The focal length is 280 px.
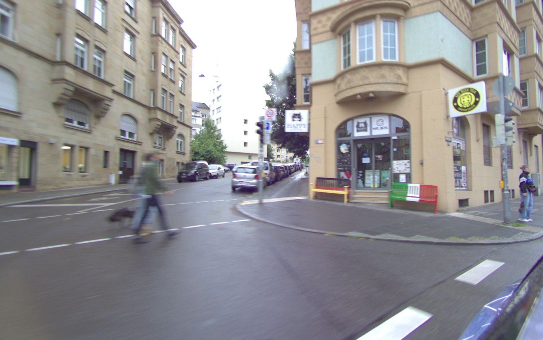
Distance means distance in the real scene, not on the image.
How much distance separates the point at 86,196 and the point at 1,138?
4.68 metres

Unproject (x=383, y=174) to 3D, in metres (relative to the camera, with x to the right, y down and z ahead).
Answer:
(5.08, 0.32, 12.32)

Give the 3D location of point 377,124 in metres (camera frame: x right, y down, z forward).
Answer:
(4.54, -1.66, 11.58)

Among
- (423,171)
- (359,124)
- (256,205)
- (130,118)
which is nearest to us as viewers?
(256,205)

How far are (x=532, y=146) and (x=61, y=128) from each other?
30.6 meters

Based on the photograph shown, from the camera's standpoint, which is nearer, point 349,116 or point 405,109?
point 405,109

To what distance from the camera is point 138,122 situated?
24.5 meters

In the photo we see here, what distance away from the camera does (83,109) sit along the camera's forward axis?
1882 centimetres

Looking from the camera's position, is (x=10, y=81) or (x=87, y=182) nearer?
(x=10, y=81)

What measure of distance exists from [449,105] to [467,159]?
10.7ft

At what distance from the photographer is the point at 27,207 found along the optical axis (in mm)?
10189

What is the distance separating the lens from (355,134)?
12.0m

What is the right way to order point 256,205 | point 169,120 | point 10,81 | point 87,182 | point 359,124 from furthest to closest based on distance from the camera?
point 169,120 → point 87,182 → point 10,81 → point 359,124 → point 256,205

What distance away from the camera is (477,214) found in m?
9.53

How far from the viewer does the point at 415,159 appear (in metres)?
10.6

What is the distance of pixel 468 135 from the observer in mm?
12204

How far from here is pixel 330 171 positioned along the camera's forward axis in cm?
1228

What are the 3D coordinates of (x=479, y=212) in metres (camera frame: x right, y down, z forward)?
(7.47, 1.55, 9.90)

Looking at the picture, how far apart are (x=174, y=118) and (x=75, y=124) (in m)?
11.7

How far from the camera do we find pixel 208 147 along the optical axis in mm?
56719

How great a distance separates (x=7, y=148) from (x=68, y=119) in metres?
4.39

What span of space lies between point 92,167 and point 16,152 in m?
5.03

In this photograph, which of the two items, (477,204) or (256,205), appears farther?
(477,204)
